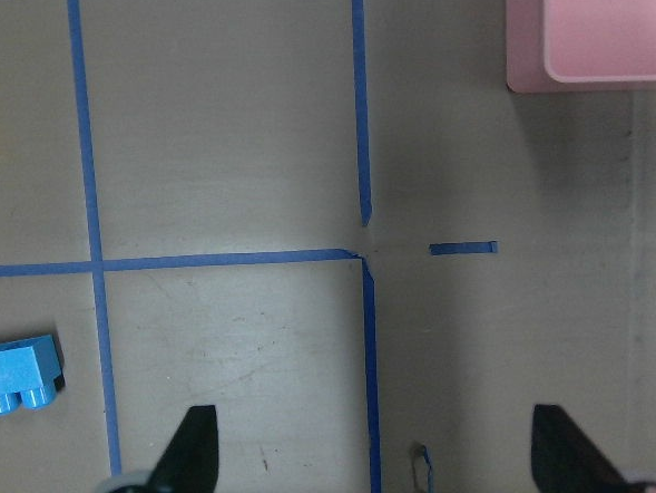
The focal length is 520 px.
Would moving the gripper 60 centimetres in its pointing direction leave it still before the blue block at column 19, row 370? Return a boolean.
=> False
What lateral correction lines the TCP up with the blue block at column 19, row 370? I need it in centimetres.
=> left by 28.4
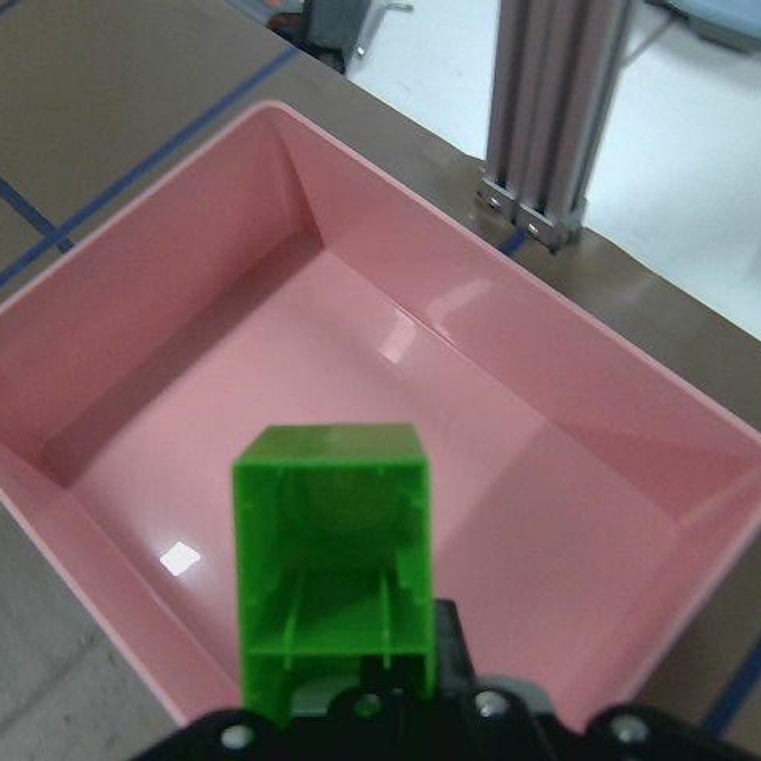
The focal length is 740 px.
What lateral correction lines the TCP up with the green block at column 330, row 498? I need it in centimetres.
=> left by 1.7
